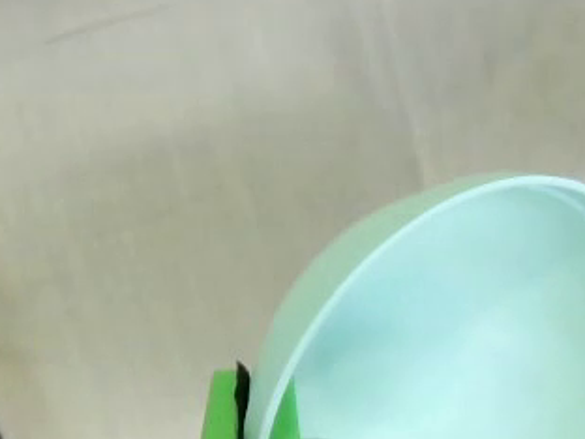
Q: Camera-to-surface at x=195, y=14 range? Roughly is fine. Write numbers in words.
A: Twenty-four centimetres
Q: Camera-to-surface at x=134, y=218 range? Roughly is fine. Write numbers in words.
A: Twenty-five centimetres
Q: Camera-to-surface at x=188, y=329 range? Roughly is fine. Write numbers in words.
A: Twenty-seven centimetres
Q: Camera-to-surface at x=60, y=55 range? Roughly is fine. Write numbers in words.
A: Twenty-three centimetres
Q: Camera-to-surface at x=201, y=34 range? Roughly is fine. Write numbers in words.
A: Twenty-four centimetres
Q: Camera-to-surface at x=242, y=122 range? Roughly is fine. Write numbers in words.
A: Twenty-six centimetres
